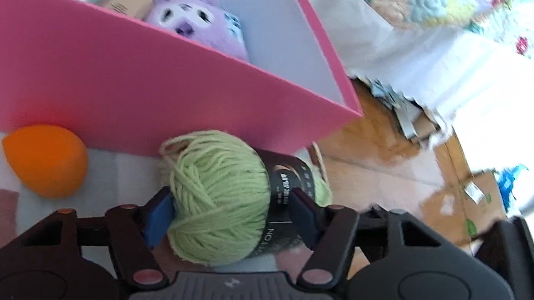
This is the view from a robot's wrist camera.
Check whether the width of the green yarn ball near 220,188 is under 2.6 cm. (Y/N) N
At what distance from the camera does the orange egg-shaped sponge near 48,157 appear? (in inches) roughly 4.8 in
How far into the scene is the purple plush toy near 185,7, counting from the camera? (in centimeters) roughly 23.3 cm
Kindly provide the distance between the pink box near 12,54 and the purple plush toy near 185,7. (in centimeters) roughly 16.8 cm
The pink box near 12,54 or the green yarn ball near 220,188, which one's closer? the pink box
